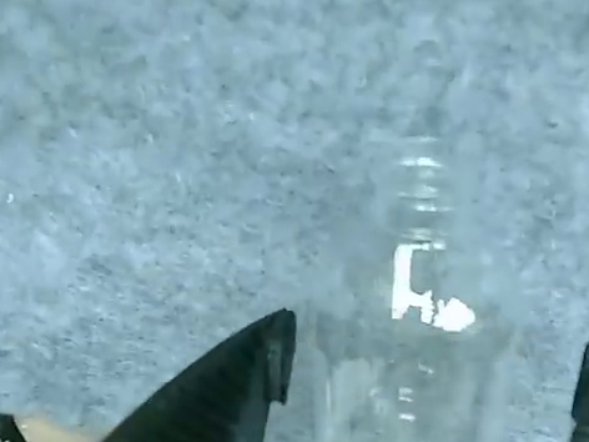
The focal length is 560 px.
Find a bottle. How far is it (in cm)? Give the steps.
Pixel: (411, 377)
Endpoints: (313, 328), (514, 328)
Size in pixels = 514 - 313 = 201 px
Actual size ≈ 5.1 cm
Distance = focal length × actual size / size in pixels = 560 × 5.1 / 201 = 14.2 cm
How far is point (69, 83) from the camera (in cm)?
12.3
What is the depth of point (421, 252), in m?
0.132
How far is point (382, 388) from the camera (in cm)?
15.0
